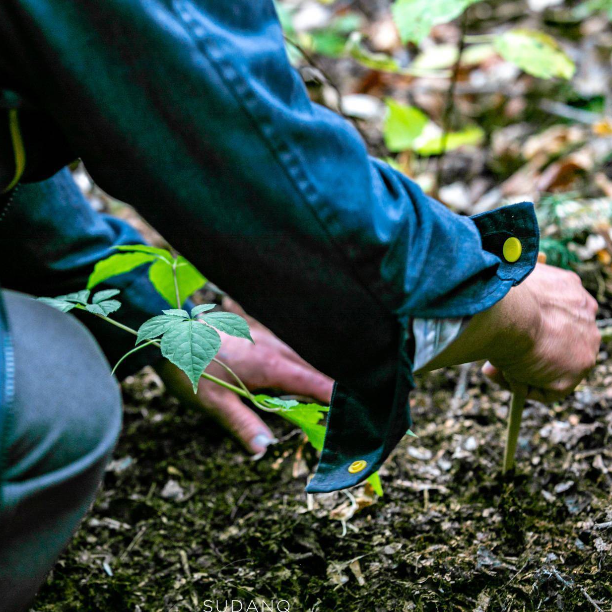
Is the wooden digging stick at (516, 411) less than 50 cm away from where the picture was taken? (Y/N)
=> N.
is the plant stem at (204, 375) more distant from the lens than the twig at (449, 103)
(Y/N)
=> N.
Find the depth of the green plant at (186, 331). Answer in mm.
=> 688 mm or so.
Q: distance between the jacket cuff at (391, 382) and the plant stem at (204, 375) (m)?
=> About 0.20 m apart.
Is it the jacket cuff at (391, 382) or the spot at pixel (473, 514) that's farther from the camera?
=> The spot at pixel (473, 514), by depth.
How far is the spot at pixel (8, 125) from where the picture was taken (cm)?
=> It's about 61 cm away.
